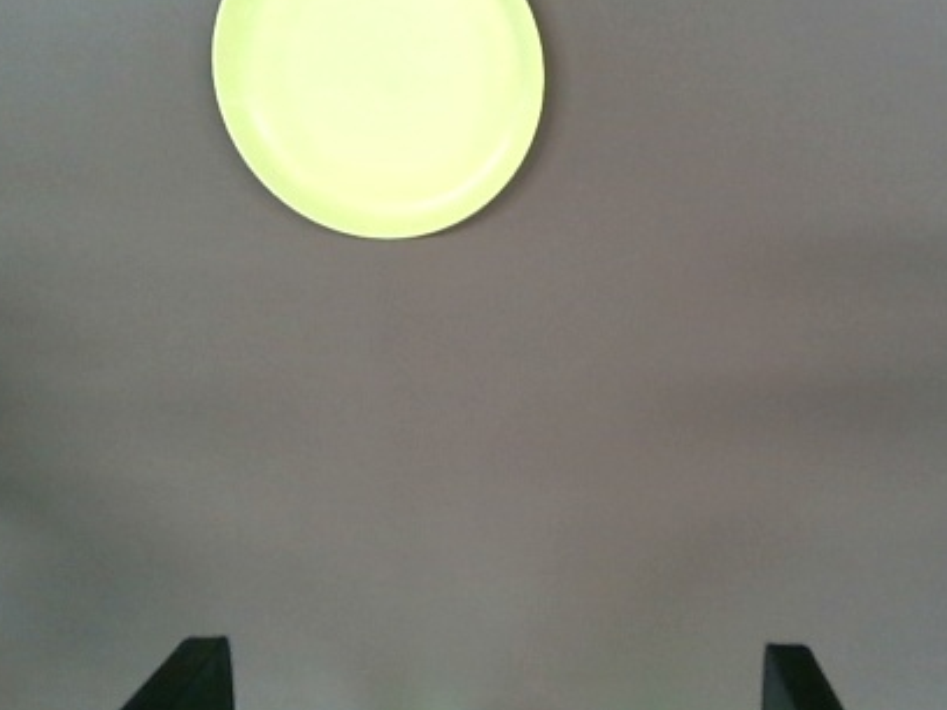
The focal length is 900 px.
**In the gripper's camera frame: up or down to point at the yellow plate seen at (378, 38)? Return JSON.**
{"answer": "up"}

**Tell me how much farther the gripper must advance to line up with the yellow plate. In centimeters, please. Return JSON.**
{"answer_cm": 36.9}

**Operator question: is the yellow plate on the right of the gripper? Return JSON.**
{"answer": false}

